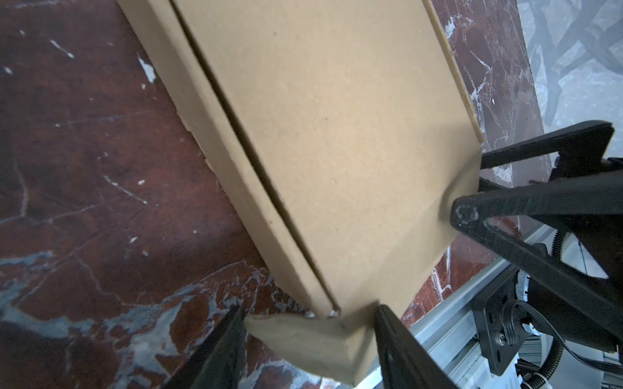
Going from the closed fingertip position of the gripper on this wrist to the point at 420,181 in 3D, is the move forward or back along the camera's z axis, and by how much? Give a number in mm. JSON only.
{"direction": "forward", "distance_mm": 17}

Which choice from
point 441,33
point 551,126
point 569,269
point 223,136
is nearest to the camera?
point 223,136

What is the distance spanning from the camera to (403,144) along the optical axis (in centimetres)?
10.9

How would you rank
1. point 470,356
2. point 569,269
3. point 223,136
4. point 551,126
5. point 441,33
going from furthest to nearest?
point 551,126
point 470,356
point 441,33
point 569,269
point 223,136

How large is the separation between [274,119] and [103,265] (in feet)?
0.290

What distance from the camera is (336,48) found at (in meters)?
0.096

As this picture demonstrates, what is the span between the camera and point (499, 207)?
3.98 inches

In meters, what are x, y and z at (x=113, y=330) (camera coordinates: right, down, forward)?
(-0.079, 0.051, 0.087)

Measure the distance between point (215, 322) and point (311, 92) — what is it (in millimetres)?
107

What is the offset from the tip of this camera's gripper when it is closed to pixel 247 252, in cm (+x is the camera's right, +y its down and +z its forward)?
(-3.3, -2.1, 2.0)

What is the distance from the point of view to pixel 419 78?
126 millimetres

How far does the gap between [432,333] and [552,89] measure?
1.753 ft

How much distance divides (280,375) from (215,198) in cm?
9.5

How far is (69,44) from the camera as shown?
90 mm

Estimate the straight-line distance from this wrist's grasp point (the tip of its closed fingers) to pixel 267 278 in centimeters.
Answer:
3.4

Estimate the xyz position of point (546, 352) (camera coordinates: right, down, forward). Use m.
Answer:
(0.300, 0.190, 0.276)

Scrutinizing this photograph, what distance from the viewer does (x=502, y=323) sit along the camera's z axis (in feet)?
0.712

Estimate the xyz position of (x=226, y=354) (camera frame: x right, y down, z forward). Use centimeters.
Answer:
(-2.7, 4.8, 7.0)

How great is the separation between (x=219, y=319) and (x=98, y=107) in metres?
0.103

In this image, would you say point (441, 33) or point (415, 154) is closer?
point (415, 154)

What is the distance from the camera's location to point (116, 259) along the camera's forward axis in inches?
3.54

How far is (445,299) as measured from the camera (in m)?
0.197

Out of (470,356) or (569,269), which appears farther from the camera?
(470,356)

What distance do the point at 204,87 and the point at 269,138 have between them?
0.024 metres

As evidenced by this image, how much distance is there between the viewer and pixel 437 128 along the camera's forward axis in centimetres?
12.8

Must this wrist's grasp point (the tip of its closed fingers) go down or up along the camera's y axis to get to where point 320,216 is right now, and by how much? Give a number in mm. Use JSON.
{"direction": "up", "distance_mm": 42}

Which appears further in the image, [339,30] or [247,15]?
[339,30]
